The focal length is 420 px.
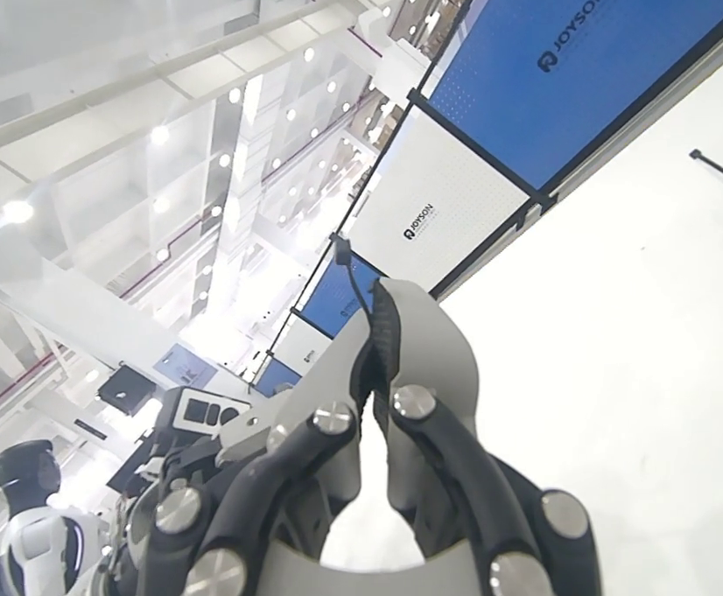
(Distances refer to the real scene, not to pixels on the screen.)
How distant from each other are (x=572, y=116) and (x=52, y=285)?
6.468 m

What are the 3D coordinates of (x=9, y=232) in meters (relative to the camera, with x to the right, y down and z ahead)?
(-4.643, -0.860, 5.504)

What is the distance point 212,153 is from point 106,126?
7.116 feet

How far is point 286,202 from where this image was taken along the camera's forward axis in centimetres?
862.5

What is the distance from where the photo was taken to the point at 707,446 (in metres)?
0.156

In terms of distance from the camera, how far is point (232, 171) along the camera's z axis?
8.377 meters

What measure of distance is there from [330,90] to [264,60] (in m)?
2.052

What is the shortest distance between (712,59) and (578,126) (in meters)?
0.559

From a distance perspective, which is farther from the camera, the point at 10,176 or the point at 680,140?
the point at 10,176

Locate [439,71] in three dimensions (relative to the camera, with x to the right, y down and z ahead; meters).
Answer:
(0.455, -1.245, 2.193)

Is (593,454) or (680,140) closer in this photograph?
(593,454)

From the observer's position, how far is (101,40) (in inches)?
248.41

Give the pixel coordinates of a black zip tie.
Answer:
(344, 251)

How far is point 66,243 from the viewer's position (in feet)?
22.243

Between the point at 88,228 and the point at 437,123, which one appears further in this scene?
the point at 88,228

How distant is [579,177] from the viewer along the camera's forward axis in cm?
220.1

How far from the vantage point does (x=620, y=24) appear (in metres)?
1.757

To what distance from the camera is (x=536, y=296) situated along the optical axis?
394mm
